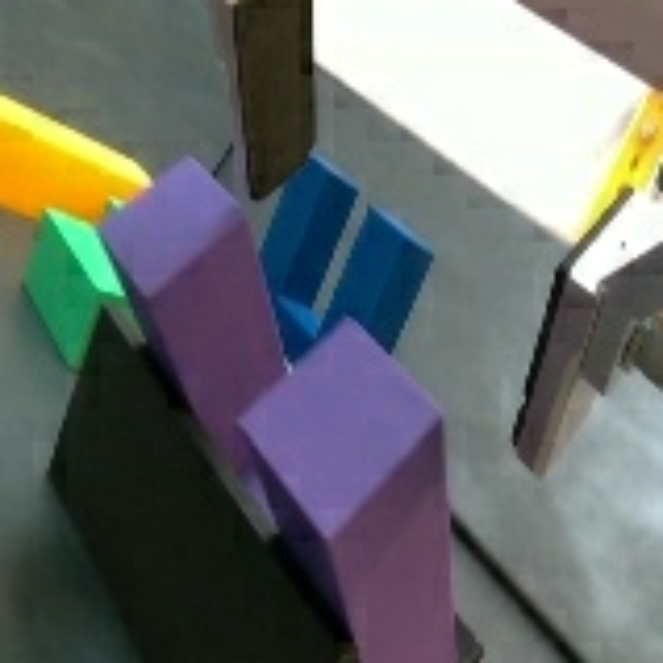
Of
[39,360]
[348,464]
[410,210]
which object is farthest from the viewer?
[410,210]

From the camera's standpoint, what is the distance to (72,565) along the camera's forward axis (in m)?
0.19

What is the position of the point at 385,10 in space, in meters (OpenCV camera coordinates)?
(0.057, -0.249, 0.701)

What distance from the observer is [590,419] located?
40.0 cm

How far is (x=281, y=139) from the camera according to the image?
0.531 ft

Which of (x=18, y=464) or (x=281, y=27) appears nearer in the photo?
(x=281, y=27)

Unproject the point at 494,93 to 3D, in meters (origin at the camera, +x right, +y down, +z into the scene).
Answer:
(0.151, -0.164, 0.617)

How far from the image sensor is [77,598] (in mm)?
181

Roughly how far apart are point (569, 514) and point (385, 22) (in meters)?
0.47

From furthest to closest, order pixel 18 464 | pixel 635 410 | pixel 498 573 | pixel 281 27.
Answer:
pixel 635 410 > pixel 498 573 > pixel 18 464 > pixel 281 27

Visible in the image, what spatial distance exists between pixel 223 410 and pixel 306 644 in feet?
0.21

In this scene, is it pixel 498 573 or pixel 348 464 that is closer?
pixel 348 464

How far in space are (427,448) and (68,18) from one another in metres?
0.46

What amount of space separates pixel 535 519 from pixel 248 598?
0.26m

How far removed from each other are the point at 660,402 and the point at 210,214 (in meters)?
0.34

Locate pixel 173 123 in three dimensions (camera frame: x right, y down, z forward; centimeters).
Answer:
(-13.0, -12.7, 55.5)

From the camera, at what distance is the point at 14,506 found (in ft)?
0.64

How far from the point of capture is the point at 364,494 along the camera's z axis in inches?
4.74

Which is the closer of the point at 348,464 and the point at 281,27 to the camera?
the point at 348,464

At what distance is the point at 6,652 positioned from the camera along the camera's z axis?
155 millimetres

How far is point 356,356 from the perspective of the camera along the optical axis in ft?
0.45

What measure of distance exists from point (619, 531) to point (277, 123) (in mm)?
290

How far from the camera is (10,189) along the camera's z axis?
0.37 m
